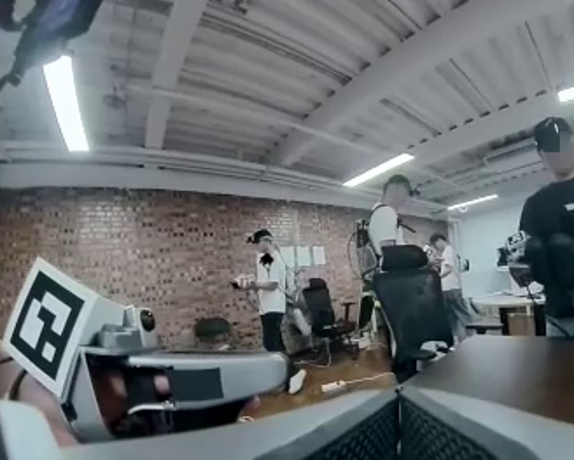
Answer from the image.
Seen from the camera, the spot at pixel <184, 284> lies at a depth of 11.3ft.
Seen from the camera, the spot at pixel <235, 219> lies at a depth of 12.8ft.
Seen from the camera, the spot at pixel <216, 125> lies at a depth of 11.1ft.
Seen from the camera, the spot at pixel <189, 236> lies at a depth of 11.8ft.
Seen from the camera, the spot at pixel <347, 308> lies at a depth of 12.4ft.
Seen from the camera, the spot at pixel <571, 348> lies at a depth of 1.5ft.
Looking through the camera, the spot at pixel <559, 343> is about 1.7ft away.
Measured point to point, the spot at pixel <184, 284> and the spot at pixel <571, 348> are 12.1ft apart.
